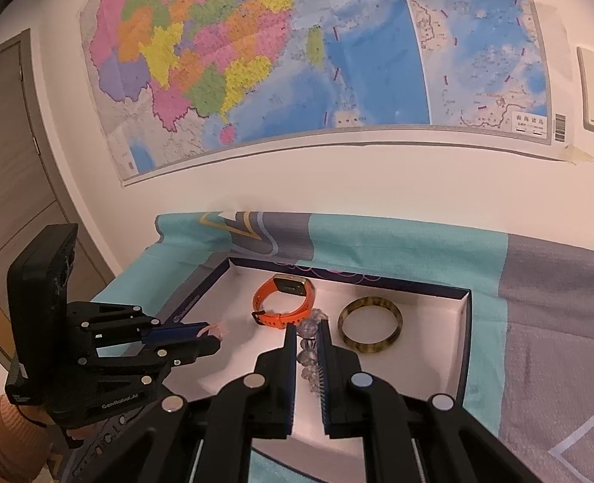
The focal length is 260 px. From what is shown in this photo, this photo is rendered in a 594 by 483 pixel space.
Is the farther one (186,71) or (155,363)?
(186,71)

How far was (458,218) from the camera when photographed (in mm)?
259

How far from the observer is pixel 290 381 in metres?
0.077

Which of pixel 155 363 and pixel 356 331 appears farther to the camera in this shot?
pixel 356 331

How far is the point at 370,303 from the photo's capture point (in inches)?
10.07

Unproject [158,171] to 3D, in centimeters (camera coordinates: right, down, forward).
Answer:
(-31.0, -16.2, 51.8)

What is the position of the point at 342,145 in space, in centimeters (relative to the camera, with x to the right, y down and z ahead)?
(5.2, -11.4, 29.2)

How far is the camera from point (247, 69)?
0.285m

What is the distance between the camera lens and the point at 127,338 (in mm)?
174

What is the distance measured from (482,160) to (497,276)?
13.4 centimetres

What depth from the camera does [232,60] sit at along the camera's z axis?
0.285 m

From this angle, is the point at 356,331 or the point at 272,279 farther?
the point at 272,279

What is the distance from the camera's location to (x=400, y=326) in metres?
0.215

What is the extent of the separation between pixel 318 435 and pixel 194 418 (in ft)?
0.470

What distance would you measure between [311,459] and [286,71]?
15.06 inches

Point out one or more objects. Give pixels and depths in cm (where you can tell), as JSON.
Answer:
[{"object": "orange watch", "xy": [284, 302], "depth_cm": 29.3}, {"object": "tortoiseshell bangle", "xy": [370, 325]}, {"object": "white floor", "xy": [460, 338], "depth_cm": 18.6}, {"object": "clear bead bracelet", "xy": [310, 351]}]

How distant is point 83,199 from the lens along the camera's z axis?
1038 mm

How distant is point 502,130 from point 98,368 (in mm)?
387
